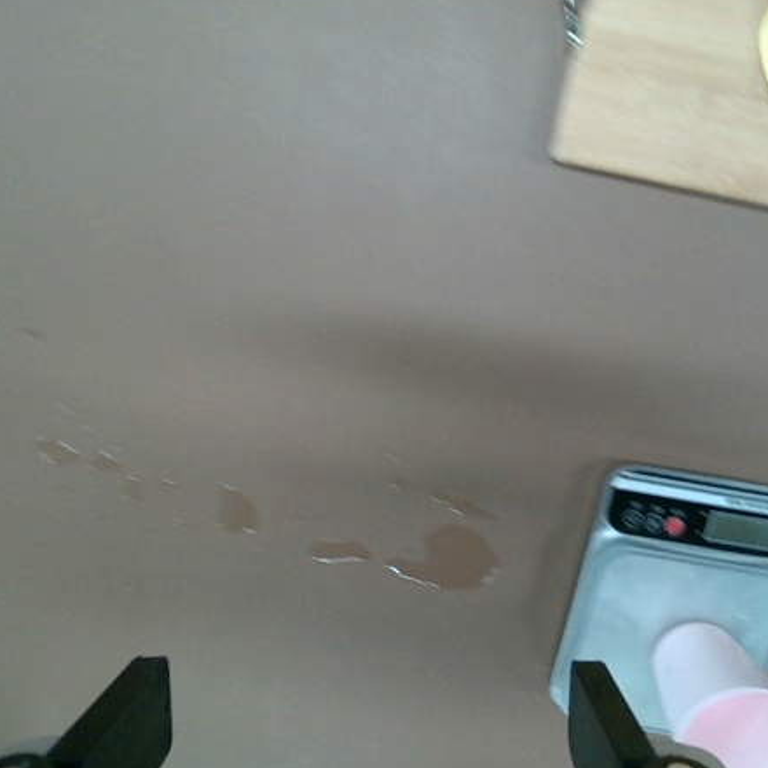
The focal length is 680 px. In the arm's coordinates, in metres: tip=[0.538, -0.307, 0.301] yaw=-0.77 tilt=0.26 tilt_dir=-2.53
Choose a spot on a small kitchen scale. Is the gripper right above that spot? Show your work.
Small kitchen scale: pixel (686, 547)
Where the gripper would land: (421, 359)
Offset right in the picture ≈ 0.180 m
Offset up in the picture ≈ -0.129 m
Picture right, in the arm's axes = (cos(yaw), sin(yaw)) = (cos(-0.77), sin(-0.77)) = (0.718, -0.696)
Picture up, in the arm's axes = (-sin(yaw), cos(yaw)) = (0.696, 0.718)
Move = offset right × picture right + offset up × picture up = 0.180 × (0.718, -0.696) + (-0.129) × (0.696, 0.718) = (0.039, -0.218) m
Target = tip + move = (0.538, -0.307) + (0.039, -0.218) = (0.577, -0.525) m
Distance to move = √(0.039² + (-0.218)²) = 0.221 m
Lined up (within 0.02 m)? 0.221 ≥ 0.02, so no
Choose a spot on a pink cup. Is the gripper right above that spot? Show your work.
Pink cup: pixel (726, 709)
Where the gripper would land: (421, 359)
Offset right in the picture ≈ 0.183 m
Offset up in the picture ≈ -0.189 m
Picture right, in the arm's axes = (cos(yaw), sin(yaw)) = (cos(-0.77), sin(-0.77)) = (0.718, -0.696)
Picture up, in the arm's axes = (-sin(yaw), cos(yaw)) = (0.696, 0.718)
Move = offset right × picture right + offset up × picture up = 0.183 × (0.718, -0.696) + (-0.189) × (0.696, 0.718) = (0.000, -0.263) m
Target = tip + move = (0.538, -0.307) + (0.000, -0.263) = (0.538, -0.570) m
Distance to move = √(0.000² + (-0.263)²) = 0.263 m
Lined up (within 0.02 m)? 0.263 ≥ 0.02, so no
